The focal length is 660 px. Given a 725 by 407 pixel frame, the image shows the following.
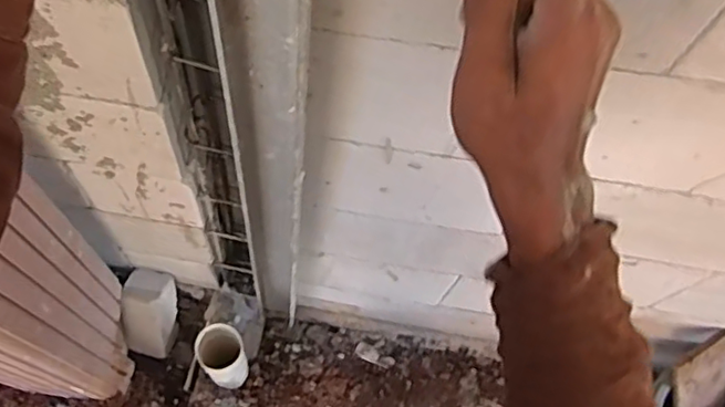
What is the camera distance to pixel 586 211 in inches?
14.21

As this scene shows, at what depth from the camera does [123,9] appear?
62.6 cm

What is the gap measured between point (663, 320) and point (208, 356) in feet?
2.71

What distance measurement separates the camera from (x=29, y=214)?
86.8 centimetres

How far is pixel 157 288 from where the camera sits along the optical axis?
4.706 ft

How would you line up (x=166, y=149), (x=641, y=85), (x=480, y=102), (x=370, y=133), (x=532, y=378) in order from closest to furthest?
(x=480, y=102)
(x=532, y=378)
(x=641, y=85)
(x=370, y=133)
(x=166, y=149)

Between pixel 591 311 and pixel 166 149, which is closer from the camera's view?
pixel 591 311

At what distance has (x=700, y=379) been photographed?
49.84 inches

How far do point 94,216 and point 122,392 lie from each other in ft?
1.54

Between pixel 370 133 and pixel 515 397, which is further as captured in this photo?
pixel 370 133

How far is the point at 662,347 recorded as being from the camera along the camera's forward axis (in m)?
1.36

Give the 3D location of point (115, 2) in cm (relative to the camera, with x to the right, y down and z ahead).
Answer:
(-23.6, -19.1, 61.5)

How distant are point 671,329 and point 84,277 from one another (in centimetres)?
104.5

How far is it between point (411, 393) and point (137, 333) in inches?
25.52

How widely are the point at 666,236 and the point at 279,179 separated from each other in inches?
19.89

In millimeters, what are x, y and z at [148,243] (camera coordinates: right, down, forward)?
(-428, 80, 1272)

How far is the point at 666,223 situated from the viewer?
0.89 meters

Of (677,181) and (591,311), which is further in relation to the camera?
(677,181)

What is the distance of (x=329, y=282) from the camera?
129.6cm

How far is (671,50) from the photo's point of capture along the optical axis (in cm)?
59.6

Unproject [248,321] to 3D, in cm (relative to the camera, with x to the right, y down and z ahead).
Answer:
(-26.9, 27.6, 151.4)

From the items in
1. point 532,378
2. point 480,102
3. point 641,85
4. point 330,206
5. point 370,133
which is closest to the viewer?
point 480,102

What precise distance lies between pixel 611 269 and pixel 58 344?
88.4 cm
